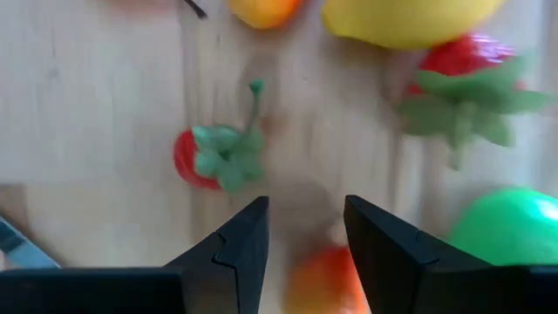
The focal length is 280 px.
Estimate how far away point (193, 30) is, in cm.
10.8
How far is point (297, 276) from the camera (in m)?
0.118
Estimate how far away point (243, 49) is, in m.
0.109
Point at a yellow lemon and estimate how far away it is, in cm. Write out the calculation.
Pixel: (399, 24)
Endpoints: (325, 24), (475, 24)
Span in the image = 475 - 325 = 150 px
Real span ~ 4.4 cm
Depth = focal length * real span / span in the image = 280 * 4.4 / 150 = 8.2 cm
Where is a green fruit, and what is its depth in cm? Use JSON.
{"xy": [504, 232], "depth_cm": 10.1}
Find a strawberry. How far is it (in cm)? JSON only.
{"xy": [466, 92], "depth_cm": 8.4}
